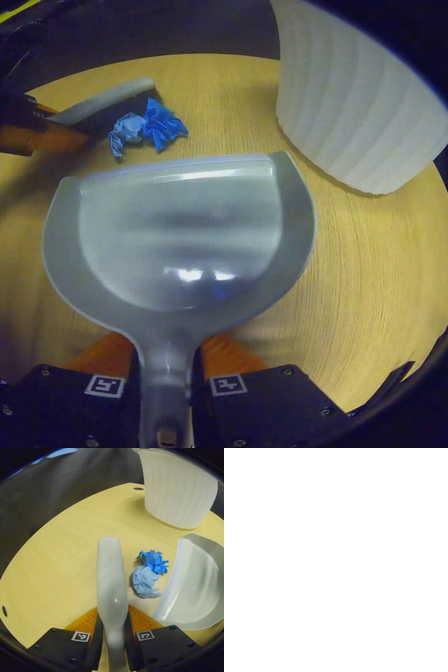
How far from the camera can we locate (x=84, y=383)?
0.155 ft

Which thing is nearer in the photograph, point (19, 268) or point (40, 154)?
point (19, 268)

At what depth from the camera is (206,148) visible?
221 millimetres

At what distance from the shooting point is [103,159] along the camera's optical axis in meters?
0.21

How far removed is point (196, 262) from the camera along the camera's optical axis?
155 millimetres

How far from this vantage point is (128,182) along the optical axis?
0.571 feet

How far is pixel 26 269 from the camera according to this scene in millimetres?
157

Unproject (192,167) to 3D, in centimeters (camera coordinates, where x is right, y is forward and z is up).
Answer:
(-2.4, 17.9, 5.4)

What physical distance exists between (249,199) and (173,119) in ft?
0.45

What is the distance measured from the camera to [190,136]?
0.748ft

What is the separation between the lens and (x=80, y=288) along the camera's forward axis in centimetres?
11.9

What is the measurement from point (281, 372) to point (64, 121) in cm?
29.2

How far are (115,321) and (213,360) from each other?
6.5 centimetres

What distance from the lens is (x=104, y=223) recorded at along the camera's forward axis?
0.16m

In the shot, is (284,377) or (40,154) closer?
(284,377)

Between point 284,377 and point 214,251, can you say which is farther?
point 214,251

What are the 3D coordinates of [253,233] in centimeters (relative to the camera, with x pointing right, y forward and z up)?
(2.2, 16.5, -0.8)

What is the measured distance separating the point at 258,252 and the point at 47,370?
15.2cm

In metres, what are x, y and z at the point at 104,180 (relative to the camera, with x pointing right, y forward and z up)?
(-0.103, 0.173, 0.047)

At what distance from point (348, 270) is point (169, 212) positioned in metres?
0.17

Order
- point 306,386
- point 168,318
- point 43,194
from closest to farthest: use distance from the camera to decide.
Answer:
point 306,386
point 168,318
point 43,194

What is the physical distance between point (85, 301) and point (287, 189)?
0.17 m

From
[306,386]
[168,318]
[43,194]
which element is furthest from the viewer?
[43,194]
